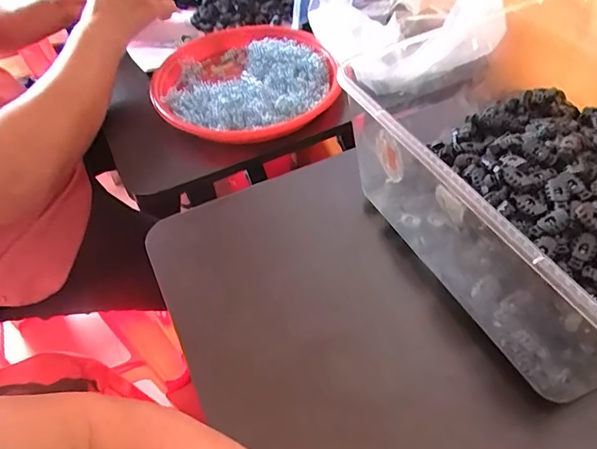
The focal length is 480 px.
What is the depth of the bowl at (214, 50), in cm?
61.7
